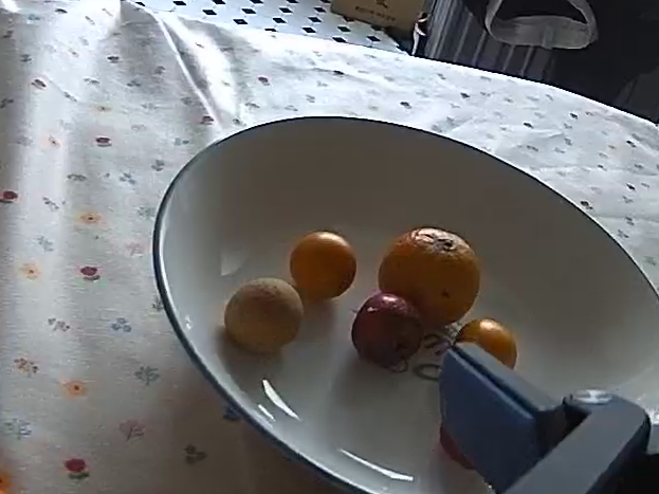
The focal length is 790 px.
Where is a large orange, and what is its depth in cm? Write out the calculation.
Position in the image: (433, 270)
Edge pixels: (393, 243), (474, 301)
Apparent size = √((474 - 393)² + (301 - 243)²) = 100 px
Real size ≈ 3.8 cm
Depth = focal length · real size / apparent size = 790 · 3.8 / 100 = 30.0 cm
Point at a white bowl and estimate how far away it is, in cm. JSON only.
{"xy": [586, 317], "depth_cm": 30.1}
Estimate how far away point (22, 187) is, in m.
0.315
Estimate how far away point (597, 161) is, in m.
0.463
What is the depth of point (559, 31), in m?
1.134
